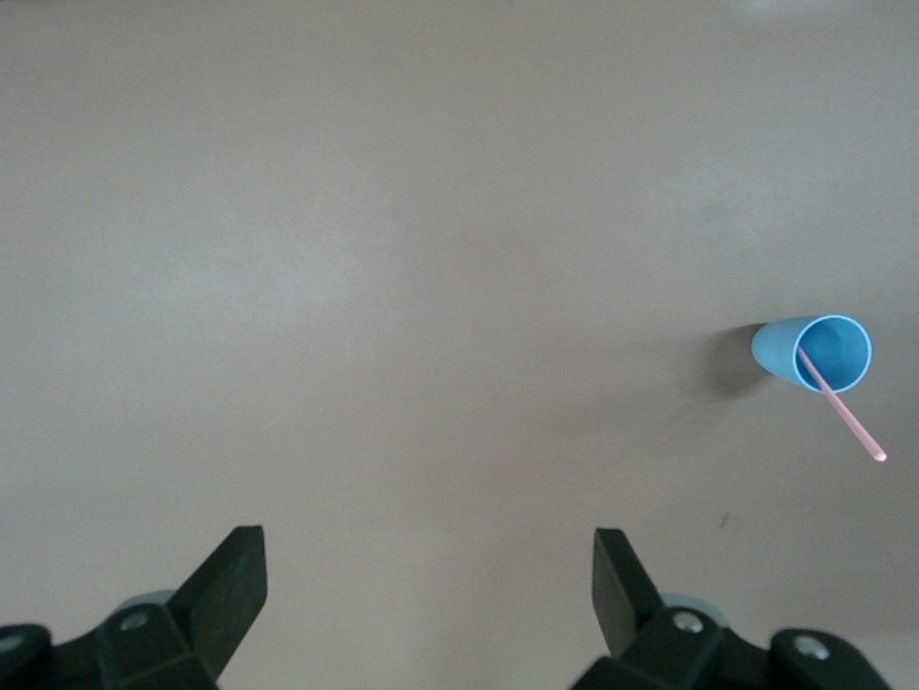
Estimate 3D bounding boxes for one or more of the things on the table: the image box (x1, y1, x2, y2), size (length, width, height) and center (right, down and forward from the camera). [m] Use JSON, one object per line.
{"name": "blue plastic cup", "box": [751, 315, 873, 394], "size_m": [0.074, 0.073, 0.106], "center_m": [0.361, 0.007, 0.583]}

